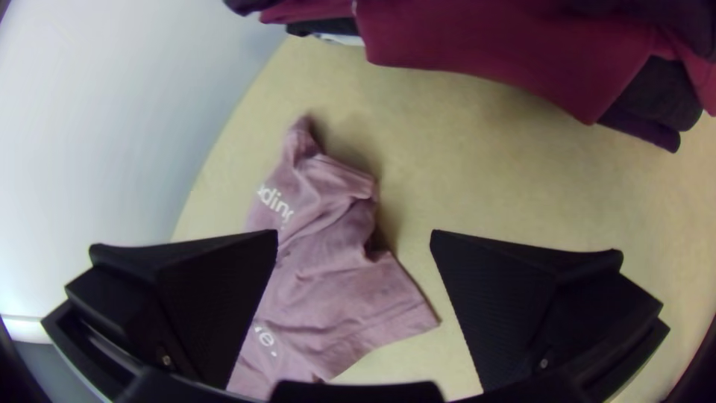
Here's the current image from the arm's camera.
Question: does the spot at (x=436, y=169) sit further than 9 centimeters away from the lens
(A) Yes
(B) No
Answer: A

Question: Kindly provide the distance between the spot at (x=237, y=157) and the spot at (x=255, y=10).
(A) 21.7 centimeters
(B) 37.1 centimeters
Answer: A

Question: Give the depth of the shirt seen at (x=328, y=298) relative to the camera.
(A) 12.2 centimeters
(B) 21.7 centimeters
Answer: B

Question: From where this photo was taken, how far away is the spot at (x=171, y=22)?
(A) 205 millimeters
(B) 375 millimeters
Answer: A

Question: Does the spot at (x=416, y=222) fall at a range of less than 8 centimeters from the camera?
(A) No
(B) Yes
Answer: A

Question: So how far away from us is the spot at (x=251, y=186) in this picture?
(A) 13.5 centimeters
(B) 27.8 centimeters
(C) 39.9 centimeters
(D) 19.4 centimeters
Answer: B

